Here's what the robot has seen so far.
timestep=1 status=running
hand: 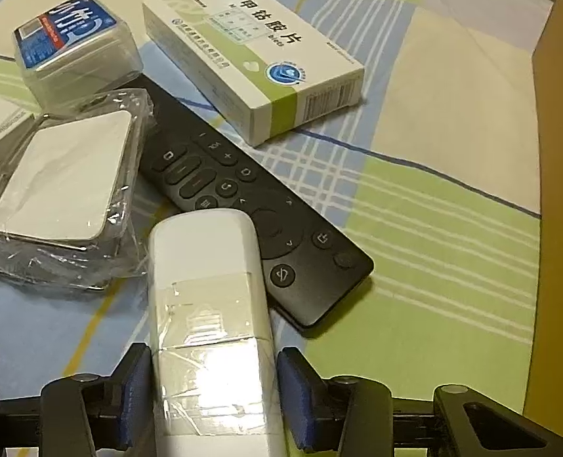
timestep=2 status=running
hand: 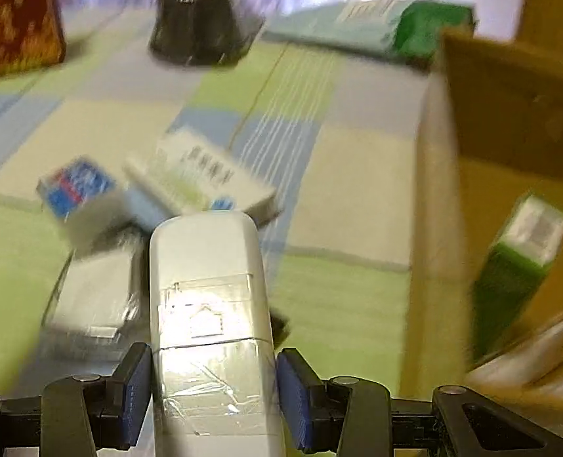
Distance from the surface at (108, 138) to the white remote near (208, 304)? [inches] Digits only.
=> 14.5
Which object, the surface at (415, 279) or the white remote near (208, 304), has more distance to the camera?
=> surface at (415, 279)
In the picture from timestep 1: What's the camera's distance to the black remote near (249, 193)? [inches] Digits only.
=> 7.6
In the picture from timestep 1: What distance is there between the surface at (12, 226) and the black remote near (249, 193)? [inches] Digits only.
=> 3.6
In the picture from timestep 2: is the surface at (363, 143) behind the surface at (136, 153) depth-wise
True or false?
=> True.
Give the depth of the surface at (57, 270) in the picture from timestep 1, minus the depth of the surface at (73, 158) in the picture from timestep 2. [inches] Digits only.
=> -11.0
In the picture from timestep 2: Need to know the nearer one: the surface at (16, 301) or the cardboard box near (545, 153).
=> surface at (16, 301)
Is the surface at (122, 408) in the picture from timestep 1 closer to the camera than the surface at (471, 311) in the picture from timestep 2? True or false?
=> True.
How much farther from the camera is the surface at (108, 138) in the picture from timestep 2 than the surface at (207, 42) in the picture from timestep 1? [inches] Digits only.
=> 8.6
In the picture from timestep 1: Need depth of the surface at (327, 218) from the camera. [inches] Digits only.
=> 8.3
